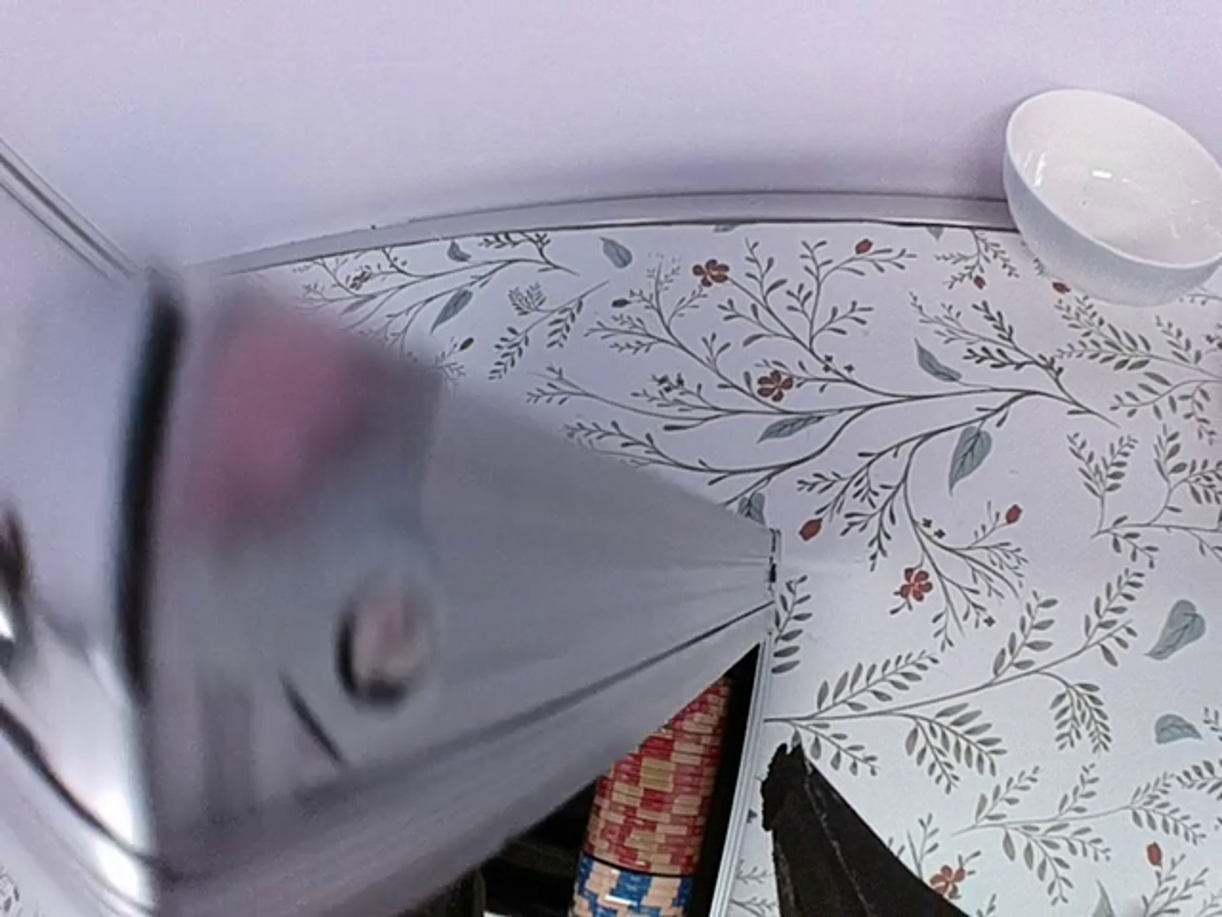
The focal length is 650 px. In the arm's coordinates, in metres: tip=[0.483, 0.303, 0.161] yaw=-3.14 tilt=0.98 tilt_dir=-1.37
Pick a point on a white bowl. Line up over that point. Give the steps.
White bowl: at (1112, 182)
Going straight down, the gripper lands at: (734, 782)
Offset right in the picture ≈ 0.230 m
Offset up in the picture ≈ 0.232 m
Picture right, in the arm's axes = (cos(yaw), sin(yaw)) = (cos(-3.14), sin(-3.14)) = (-1.000, -0.002)
Picture up, in the arm's axes = (-sin(yaw), cos(yaw)) = (0.002, -1.000)
Move = offset right · picture right + offset up · picture up = 0.230 · (-1.000, -0.002) + 0.232 · (0.002, -1.000) = (-0.230, -0.232) m
Target = tip + move = (0.483, 0.303) + (-0.230, -0.232) = (0.253, 0.071) m
Length of the move = √((-0.230)² + (-0.232)²) = 0.327 m
Lined up before the move (within 0.02 m)? 0.327 ≥ 0.02, so no
